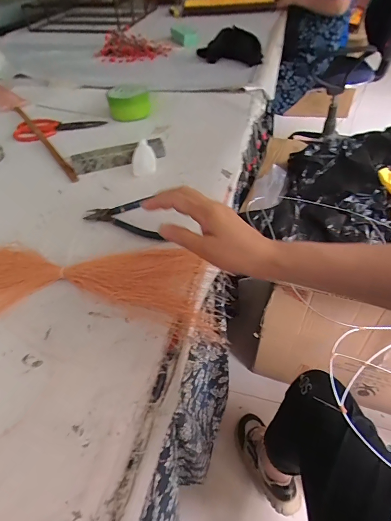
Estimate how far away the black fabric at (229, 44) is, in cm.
102.5
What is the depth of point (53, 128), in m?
0.76
